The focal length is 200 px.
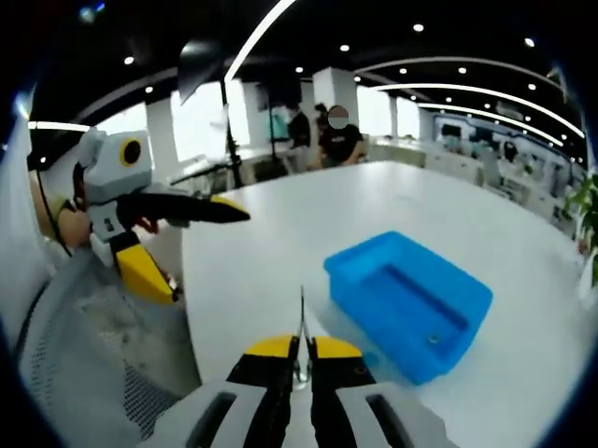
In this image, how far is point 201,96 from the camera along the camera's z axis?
9.509ft

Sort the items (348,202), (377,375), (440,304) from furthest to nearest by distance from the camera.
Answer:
(348,202) → (440,304) → (377,375)

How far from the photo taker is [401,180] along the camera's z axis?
68.8cm

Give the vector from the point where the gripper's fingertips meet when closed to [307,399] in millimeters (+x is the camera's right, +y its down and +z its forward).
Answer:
(2, 78, 4)

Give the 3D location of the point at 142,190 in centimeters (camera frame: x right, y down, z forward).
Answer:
(-16.0, -4.8, 14.8)

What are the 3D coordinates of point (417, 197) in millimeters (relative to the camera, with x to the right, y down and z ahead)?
(352, -126, 519)

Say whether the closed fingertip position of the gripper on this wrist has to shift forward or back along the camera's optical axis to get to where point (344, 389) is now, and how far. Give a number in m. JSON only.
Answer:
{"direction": "back", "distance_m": 0.074}

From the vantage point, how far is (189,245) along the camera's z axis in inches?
15.07

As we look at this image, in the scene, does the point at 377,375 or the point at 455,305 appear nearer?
the point at 377,375

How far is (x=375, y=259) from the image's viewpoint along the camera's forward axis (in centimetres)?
25.3

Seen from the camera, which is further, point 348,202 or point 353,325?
point 348,202

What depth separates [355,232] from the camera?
36.9cm

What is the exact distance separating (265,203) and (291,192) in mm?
107

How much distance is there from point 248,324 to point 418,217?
416 mm

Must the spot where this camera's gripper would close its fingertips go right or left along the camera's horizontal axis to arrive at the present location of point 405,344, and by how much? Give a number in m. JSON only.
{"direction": "right", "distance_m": 0.082}

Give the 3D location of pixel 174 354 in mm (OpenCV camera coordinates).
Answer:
(-147, 134, 165)

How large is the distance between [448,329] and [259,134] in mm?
4404

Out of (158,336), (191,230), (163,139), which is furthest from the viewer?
(163,139)

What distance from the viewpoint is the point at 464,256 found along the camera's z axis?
26.7 centimetres

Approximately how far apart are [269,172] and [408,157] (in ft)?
6.797

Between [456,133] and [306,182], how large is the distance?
5.220m

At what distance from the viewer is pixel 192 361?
171 millimetres

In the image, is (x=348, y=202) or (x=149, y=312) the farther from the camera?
(x=348, y=202)

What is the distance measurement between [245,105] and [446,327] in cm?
449.7

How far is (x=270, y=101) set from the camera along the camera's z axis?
153.3 cm

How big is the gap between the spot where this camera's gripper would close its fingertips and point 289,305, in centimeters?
11.0

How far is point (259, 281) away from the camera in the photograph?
0.273 m
